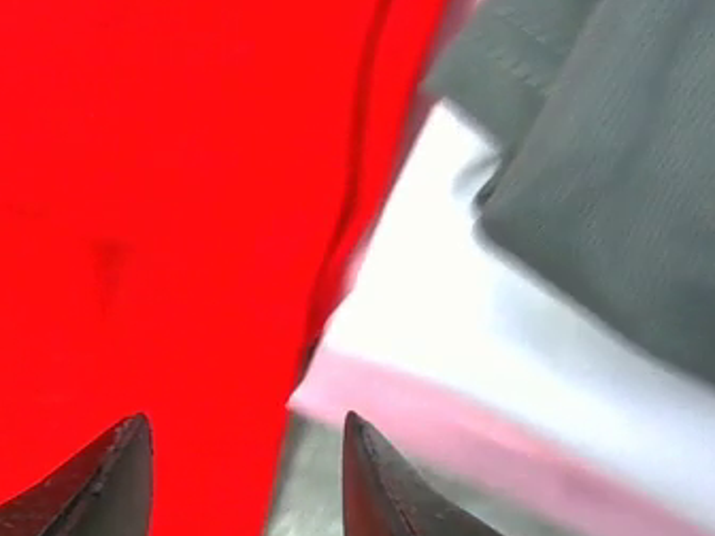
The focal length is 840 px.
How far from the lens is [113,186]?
19.7 centimetres

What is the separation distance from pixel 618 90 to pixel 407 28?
0.185ft

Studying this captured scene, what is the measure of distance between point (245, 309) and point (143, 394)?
0.04m

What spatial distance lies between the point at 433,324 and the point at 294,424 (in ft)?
0.19

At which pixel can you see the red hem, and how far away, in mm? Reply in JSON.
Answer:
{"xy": [322, 254], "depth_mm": 183}

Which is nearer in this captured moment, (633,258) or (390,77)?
(633,258)

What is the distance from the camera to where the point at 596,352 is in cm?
16.6

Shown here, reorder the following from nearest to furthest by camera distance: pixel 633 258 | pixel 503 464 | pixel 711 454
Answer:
pixel 633 258 → pixel 711 454 → pixel 503 464

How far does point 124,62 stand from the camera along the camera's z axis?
0.20 m

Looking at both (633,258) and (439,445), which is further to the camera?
(439,445)

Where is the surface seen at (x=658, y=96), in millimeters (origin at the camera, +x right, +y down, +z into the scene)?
(47, -27, 139)

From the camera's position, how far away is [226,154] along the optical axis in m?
0.19

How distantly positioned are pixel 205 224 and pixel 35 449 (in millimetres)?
78

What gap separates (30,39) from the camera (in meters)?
0.20

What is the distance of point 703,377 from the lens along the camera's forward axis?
0.505 ft

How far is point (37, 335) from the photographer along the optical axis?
20.7 centimetres

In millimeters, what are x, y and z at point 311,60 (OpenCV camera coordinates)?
(-10, -44, 184)

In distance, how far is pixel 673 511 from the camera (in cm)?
17.5
